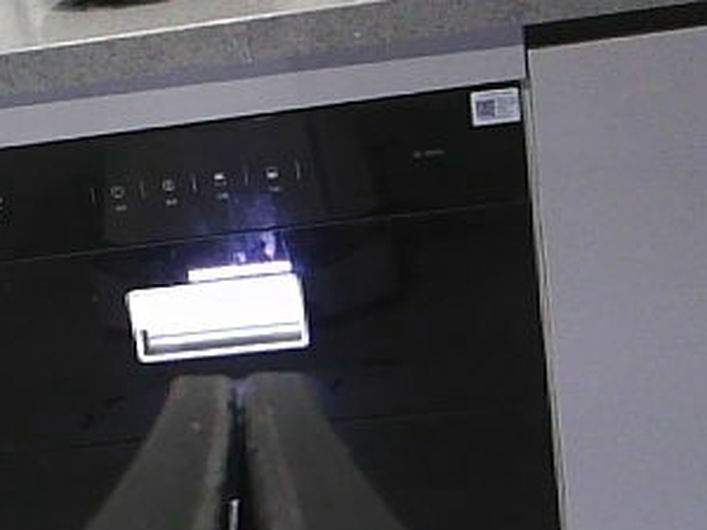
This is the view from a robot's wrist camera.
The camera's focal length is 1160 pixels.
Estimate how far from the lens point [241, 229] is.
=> 41.3 in.
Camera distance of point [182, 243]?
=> 41.6 in.
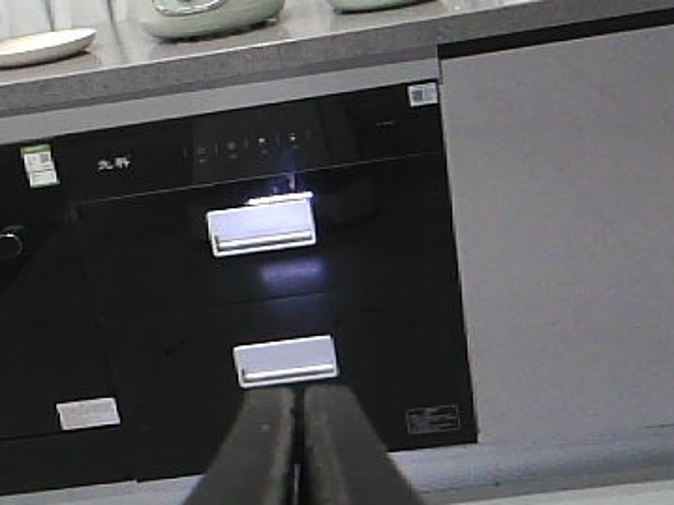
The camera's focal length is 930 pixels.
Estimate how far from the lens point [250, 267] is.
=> 57.4 in.
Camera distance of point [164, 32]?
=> 56.8 in.
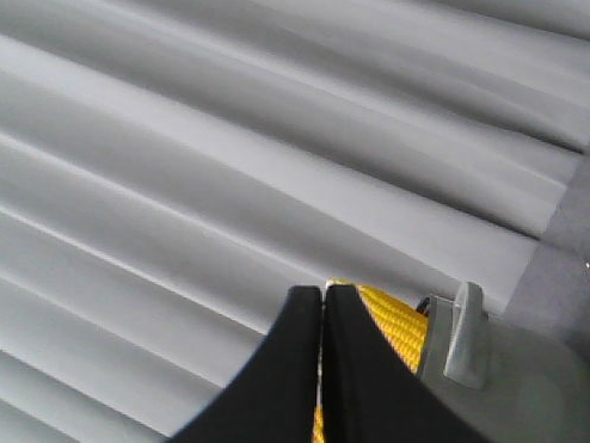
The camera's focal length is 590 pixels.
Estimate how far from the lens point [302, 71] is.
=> 30.0 in.
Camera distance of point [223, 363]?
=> 38.8 in.
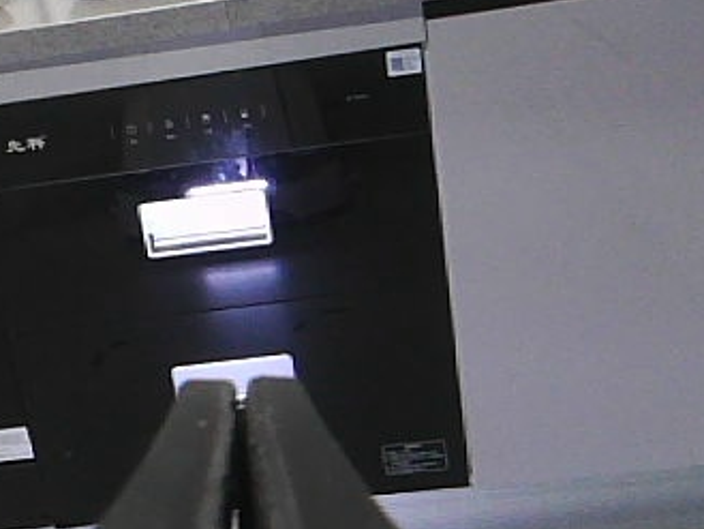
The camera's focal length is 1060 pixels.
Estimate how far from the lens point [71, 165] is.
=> 50.7 in.
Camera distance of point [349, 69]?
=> 49.3 in.
